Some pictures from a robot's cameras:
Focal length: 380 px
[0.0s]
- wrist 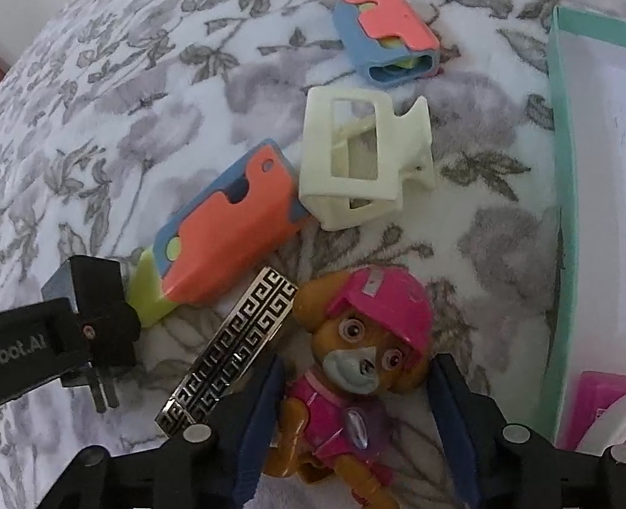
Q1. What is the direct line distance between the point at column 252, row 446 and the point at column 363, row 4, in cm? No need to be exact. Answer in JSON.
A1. {"result_cm": 20}

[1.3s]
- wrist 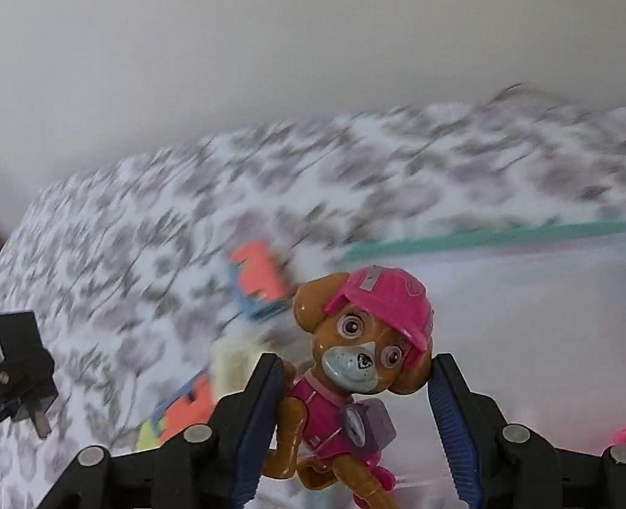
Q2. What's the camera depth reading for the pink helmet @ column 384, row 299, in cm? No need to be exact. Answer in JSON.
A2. {"result_cm": 10}

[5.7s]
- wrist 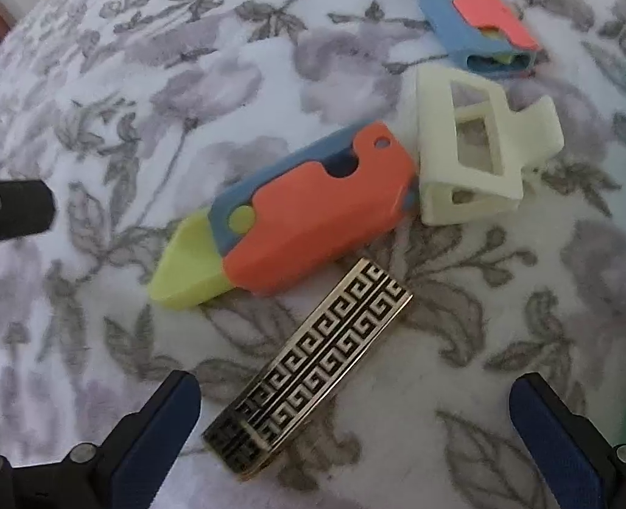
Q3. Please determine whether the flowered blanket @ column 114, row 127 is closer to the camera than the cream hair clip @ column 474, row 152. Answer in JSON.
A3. {"result": false}

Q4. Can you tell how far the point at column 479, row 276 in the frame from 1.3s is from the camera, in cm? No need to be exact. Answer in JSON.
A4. {"result_cm": 26}

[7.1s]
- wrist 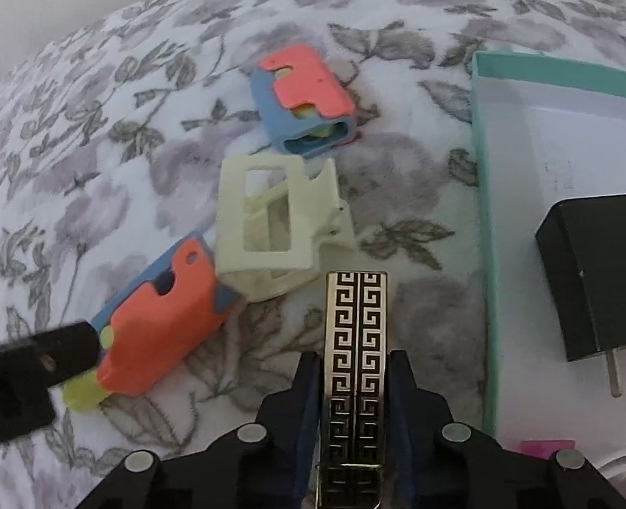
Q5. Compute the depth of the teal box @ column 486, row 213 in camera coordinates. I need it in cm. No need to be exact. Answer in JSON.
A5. {"result_cm": 12}

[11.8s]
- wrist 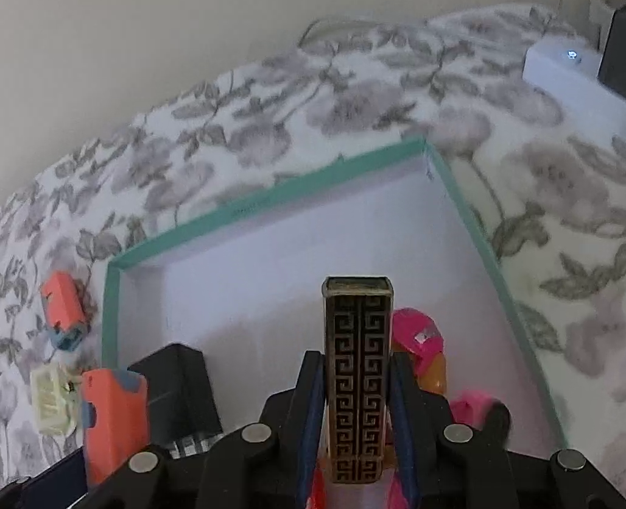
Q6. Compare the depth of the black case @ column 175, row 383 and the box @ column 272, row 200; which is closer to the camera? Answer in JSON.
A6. {"result": "black case"}

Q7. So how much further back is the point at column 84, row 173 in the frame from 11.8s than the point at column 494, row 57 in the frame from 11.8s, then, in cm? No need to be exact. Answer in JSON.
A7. {"result_cm": 11}

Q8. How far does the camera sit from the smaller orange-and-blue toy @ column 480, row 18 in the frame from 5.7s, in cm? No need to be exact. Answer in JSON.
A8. {"result_cm": 13}

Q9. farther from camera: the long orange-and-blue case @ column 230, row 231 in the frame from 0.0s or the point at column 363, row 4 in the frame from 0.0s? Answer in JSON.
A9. {"result": "point at column 363, row 4 in the frame from 0.0s"}

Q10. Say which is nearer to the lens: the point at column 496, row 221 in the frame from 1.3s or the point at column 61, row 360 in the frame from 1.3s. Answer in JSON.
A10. {"result": "point at column 496, row 221 in the frame from 1.3s"}

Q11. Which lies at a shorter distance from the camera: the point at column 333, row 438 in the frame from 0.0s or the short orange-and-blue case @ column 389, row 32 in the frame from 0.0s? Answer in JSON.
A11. {"result": "point at column 333, row 438 in the frame from 0.0s"}

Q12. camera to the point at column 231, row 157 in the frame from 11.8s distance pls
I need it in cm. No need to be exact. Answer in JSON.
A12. {"result_cm": 29}

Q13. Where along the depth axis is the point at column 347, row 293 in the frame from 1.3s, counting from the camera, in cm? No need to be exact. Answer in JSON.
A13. {"result_cm": 11}

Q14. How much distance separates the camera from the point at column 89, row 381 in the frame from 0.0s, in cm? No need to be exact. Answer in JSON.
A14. {"result_cm": 13}

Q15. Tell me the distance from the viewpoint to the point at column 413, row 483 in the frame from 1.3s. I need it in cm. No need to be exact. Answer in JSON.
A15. {"result_cm": 17}

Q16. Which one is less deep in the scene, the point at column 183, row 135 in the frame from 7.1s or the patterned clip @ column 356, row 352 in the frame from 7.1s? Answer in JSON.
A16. {"result": "patterned clip @ column 356, row 352 in the frame from 7.1s"}

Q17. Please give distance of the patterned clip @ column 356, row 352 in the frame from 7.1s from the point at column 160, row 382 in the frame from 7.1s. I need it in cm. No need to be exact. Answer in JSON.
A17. {"result_cm": 9}

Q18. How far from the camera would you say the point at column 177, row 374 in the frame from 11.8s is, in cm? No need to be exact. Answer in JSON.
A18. {"result_cm": 18}

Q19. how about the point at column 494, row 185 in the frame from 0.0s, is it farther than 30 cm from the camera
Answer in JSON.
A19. {"result": false}

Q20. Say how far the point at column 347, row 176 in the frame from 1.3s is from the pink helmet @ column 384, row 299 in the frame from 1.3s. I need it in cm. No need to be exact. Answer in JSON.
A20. {"result_cm": 29}

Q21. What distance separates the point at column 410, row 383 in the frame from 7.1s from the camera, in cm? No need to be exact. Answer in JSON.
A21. {"result_cm": 10}

